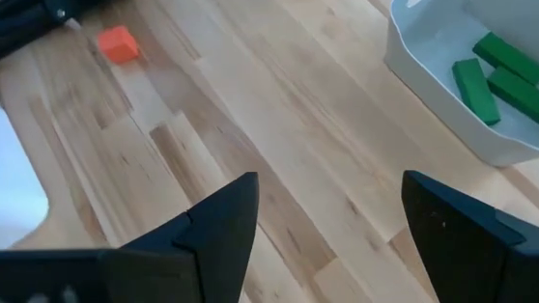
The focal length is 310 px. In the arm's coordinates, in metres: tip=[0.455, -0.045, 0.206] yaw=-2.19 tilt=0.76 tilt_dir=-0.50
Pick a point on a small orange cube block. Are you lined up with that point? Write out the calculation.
Small orange cube block: at (117, 41)
Where the gripper would land, going straight down: (340, 233)
Gap right in the image ≈ -0.252 m
Gap up in the image ≈ 0.211 m
Image right, in the arm's axes = (cos(yaw), sin(yaw)) = (cos(-2.19), sin(-2.19)) = (-0.580, -0.814)
Image up, in the arm's axes = (-sin(yaw), cos(yaw)) = (0.814, -0.580)
Move = gap right * image right + gap up * image up = -0.252 * (-0.580, -0.814) + 0.211 * (0.814, -0.580) = (0.318, 0.083) m
New position = tip + move = (0.455, -0.045) + (0.318, 0.083) = (0.773, 0.038) m
Distance to move = sqrt(0.318^2 + 0.083^2) = 0.329 m
Lined up (within 0.02 m)? 0.329 >= 0.02, so no
